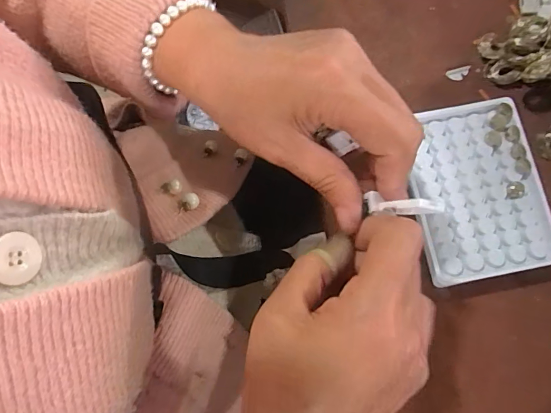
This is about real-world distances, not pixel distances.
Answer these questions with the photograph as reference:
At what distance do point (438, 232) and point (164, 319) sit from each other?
0.224 m

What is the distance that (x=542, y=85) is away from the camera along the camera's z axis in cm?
35.3

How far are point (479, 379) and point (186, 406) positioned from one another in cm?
24.0

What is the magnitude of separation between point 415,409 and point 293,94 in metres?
0.253

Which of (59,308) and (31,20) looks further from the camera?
(31,20)

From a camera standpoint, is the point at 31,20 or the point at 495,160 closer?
the point at 31,20

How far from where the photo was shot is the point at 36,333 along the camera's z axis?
0.168m

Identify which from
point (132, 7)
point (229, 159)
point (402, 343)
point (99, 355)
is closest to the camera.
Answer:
point (402, 343)

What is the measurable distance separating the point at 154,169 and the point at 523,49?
1.100 ft

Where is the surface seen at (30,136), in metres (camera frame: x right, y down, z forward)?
(-0.124, -0.036, 0.198)

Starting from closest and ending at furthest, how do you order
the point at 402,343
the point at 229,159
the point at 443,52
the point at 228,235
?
1. the point at 402,343
2. the point at 443,52
3. the point at 228,235
4. the point at 229,159

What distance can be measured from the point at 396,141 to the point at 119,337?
0.571 ft

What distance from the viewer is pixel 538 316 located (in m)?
0.318

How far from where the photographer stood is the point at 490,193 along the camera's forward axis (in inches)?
12.09

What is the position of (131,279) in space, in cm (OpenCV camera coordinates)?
(-8.1, 4.1, 21.9)

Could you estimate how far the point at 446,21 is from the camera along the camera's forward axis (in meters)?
0.364

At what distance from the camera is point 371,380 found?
6.63 inches

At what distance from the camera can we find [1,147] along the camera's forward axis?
18.2 cm

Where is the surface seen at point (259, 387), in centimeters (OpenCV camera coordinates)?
(-0.8, 8.3, 18.1)

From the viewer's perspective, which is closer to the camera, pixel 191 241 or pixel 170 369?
pixel 170 369

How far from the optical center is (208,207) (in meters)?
0.390

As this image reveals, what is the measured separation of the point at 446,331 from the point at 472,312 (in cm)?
2.6

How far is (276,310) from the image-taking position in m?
0.194
